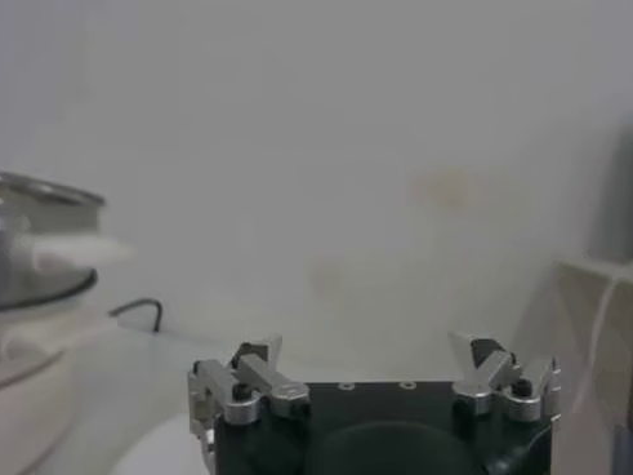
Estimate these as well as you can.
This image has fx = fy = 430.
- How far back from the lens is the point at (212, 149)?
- Somewhere near 68.8 centimeters.
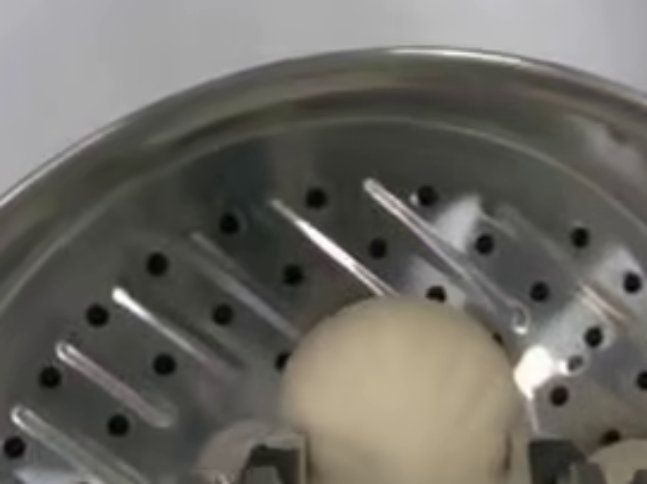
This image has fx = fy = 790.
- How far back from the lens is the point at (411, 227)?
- Somewhere near 25.0 centimeters.
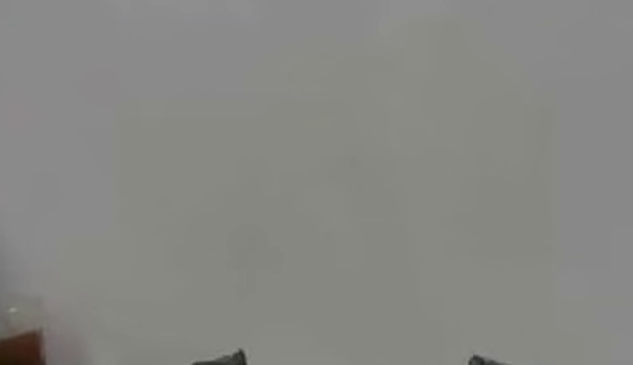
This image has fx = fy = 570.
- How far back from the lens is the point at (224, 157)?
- Somewhere near 68.6 centimeters.
